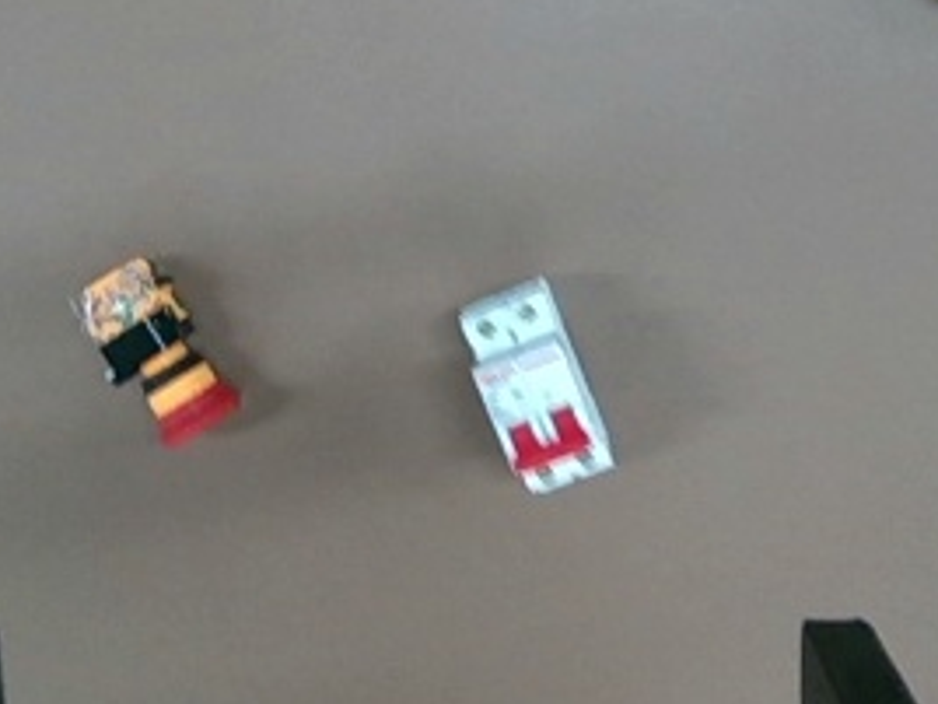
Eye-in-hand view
Q1. how wide the white breaker is? No need to be exact. Write numbers in words.
A1. Four centimetres

Q2. Longest side of the white breaker — how long? No need to be exact. Write numbers in words.
A2. Eight centimetres

